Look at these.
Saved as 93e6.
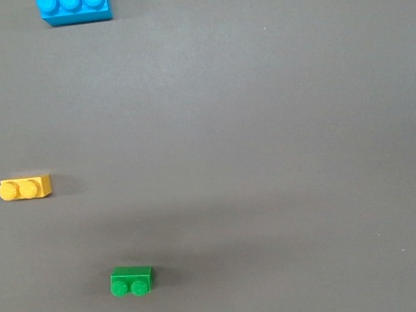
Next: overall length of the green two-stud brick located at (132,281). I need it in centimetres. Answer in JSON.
{"estimate_cm": 6.6}
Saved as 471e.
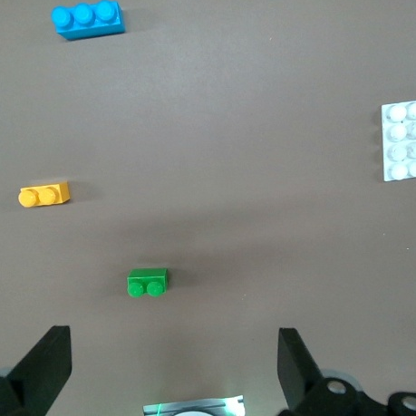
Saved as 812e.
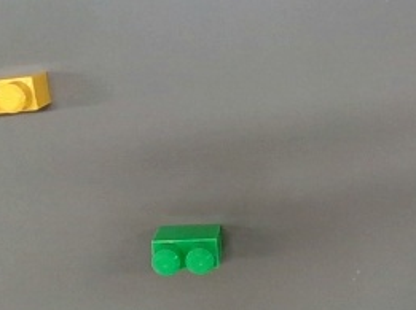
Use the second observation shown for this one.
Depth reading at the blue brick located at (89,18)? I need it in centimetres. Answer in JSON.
{"estimate_cm": 49.6}
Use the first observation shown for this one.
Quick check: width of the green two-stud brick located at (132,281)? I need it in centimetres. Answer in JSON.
{"estimate_cm": 4.5}
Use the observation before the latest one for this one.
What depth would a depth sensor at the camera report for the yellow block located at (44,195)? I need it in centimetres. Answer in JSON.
{"estimate_cm": 53.7}
